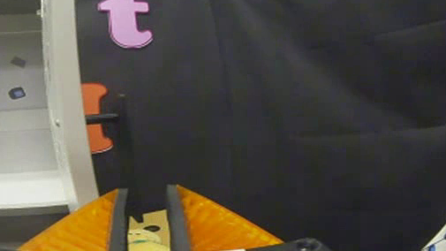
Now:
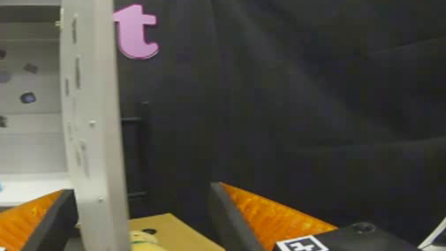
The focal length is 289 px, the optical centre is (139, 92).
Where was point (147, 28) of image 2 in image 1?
[139, 16]
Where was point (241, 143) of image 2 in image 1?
[241, 133]
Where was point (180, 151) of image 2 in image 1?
[178, 143]
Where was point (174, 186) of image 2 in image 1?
[173, 178]
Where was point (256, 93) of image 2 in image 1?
[255, 80]
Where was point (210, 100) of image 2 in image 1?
[207, 89]
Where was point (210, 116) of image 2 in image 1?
[208, 105]
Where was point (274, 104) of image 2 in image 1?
[273, 92]
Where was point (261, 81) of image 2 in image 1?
[260, 68]
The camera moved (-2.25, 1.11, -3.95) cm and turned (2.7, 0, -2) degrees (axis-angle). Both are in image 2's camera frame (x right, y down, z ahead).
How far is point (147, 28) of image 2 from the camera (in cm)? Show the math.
Same point in image 1: (139, 16)
Lens distortion: too large to triangulate
Estimated depth ≈ 121.0 cm
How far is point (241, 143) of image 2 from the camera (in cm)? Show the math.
Same point in image 1: (241, 133)
Lens distortion: too large to triangulate
Estimated depth ≈ 119.6 cm
